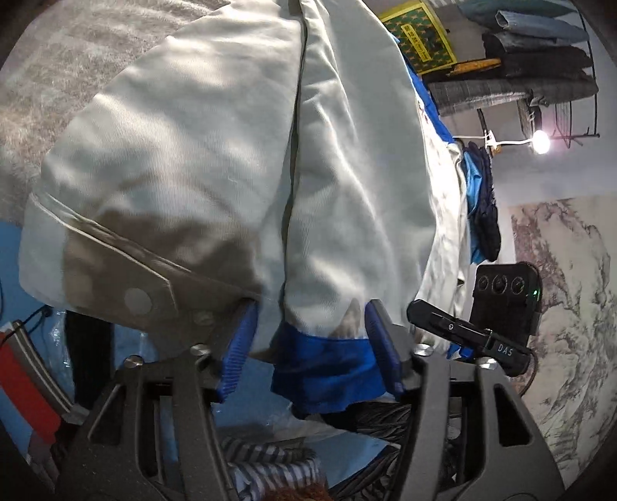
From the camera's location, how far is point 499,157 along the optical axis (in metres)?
1.42

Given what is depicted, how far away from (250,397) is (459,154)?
0.79m

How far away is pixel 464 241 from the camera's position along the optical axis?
1.688 ft

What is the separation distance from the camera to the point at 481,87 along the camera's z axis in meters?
0.68

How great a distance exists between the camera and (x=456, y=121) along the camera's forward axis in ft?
4.48

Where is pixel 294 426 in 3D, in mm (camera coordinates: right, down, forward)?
(-40, 487, 512)

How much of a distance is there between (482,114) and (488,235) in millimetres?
894

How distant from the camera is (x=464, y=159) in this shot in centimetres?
66.7

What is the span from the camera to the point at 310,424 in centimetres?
55.4

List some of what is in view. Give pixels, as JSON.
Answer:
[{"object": "pale garment", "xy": [216, 162]}]

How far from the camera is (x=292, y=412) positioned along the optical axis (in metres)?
0.51

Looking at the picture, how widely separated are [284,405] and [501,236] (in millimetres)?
1589

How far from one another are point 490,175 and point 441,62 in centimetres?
67.9

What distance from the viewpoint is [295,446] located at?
0.49 metres

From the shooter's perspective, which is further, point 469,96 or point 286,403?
point 469,96

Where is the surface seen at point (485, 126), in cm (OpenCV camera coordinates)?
(103.4, -70.0, 99.2)
